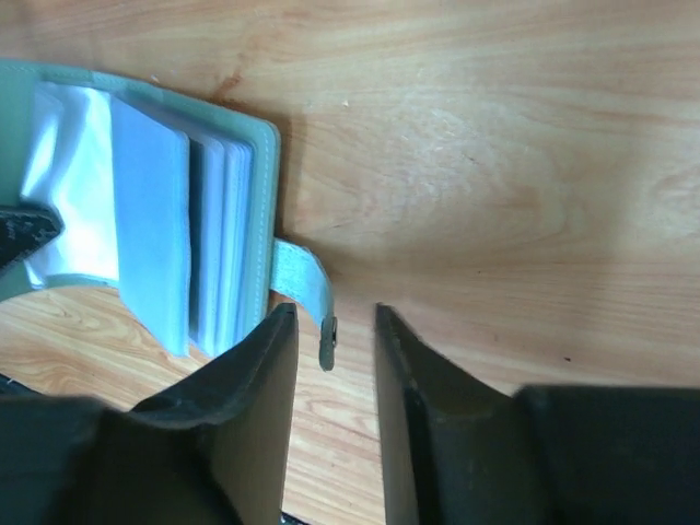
Q: Does point 521,140 sit beyond the 17 centimeters mark from the camera?
a: Yes
b: No
A: b
Q: Estimate how far from the lens point 347,53 is.
a: 14.2 centimeters
b: 4.4 centimeters
c: 2.4 centimeters
d: 7.9 centimeters
A: a
Q: How far is point 277,270 from where the picture was taken?
a: 17.4 centimeters
b: 7.1 centimeters
c: 4.5 centimeters
d: 11.1 centimeters
A: a
